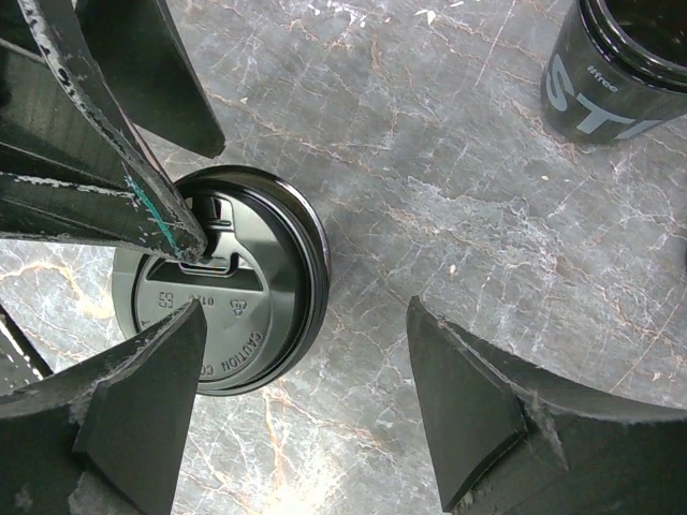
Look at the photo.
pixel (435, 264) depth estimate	27.4 cm.
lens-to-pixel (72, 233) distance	15.1 cm.
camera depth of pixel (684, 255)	26.4 cm.
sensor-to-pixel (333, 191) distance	28.5 cm.
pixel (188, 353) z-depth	12.4 cm.
